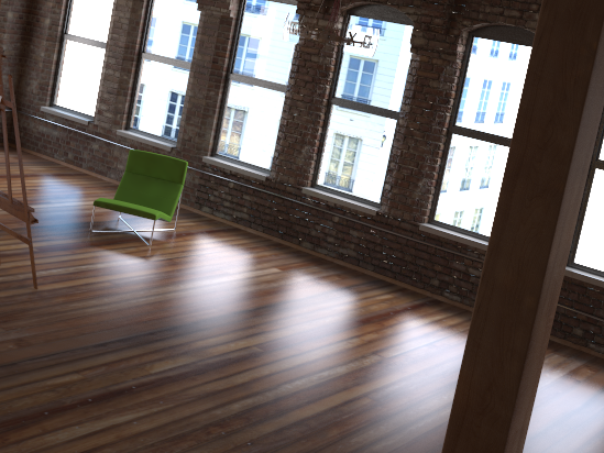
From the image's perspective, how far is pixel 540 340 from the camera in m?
4.79

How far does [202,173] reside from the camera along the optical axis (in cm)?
1171

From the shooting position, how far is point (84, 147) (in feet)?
42.0

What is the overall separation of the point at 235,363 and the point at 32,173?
597 centimetres

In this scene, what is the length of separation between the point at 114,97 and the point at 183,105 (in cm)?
104

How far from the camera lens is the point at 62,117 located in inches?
511

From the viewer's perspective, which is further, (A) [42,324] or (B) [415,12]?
(B) [415,12]

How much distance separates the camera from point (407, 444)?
6436 mm

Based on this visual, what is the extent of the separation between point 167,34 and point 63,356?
6.46 m

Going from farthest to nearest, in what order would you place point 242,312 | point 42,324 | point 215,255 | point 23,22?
point 23,22, point 215,255, point 242,312, point 42,324

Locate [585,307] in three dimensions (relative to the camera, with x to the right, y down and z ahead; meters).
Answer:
(2.60, 0.73, 9.37)

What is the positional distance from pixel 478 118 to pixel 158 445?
5583 mm

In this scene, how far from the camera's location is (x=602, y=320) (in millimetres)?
9270

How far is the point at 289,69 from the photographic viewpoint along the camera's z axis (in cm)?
1117

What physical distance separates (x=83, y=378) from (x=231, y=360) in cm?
127

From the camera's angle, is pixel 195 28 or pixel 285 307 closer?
pixel 285 307

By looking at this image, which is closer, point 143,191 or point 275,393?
point 275,393

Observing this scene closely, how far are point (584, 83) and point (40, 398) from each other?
3602 millimetres

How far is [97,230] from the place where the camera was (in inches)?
394

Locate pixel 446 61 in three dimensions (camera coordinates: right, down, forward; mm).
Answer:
(1462, -1682, 9933)

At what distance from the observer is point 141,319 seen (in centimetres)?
764

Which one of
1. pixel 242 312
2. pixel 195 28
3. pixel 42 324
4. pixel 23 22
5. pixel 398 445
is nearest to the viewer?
pixel 398 445

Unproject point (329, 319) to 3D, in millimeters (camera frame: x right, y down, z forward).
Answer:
(232, 803, 8702)
